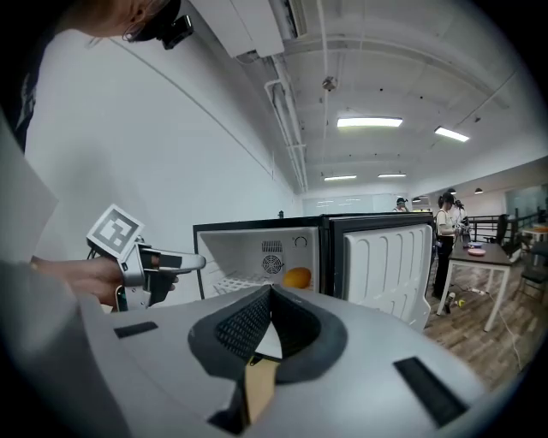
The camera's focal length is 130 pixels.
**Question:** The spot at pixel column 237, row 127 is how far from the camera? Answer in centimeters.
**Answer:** 117 centimeters

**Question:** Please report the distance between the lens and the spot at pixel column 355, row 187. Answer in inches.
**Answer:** 162 inches

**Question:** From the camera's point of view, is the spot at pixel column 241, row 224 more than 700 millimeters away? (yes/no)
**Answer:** no

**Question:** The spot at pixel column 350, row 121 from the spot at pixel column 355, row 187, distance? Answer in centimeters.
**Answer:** 311 centimeters

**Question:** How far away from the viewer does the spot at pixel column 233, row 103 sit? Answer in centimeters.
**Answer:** 106 centimeters

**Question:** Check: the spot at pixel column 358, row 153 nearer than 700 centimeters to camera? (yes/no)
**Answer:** yes

